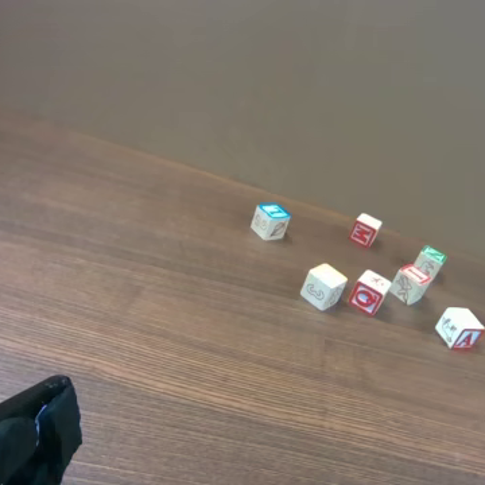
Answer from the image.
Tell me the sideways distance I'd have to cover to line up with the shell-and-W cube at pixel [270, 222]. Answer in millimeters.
27 left
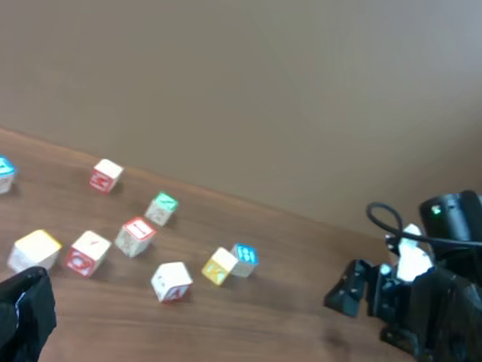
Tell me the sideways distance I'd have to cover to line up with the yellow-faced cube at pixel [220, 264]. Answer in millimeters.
27 left
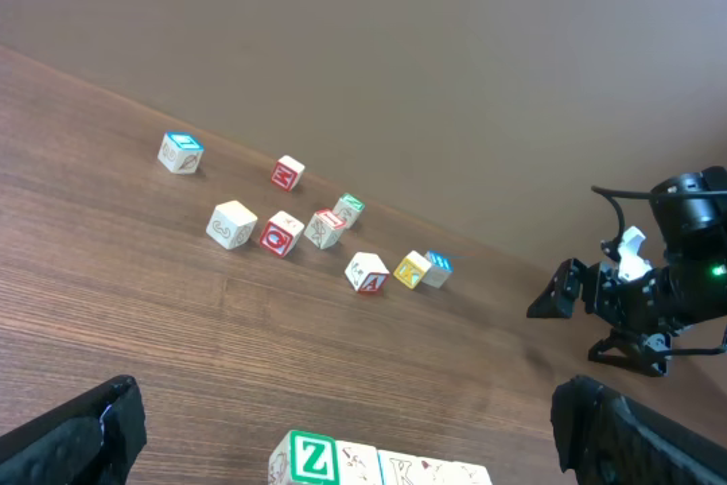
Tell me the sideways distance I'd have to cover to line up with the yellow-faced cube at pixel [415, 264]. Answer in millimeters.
66 right
